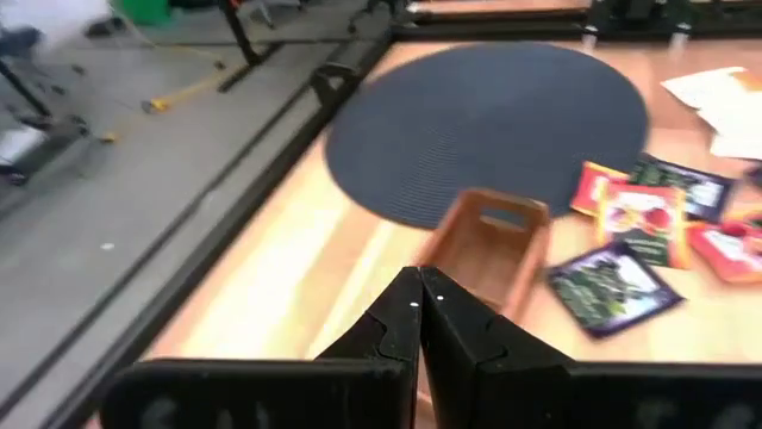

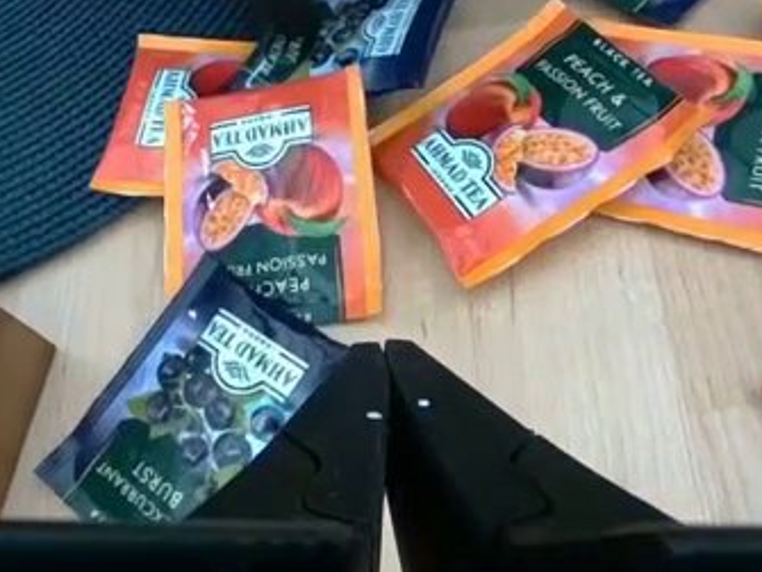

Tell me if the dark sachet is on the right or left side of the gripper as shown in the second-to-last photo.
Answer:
Right.
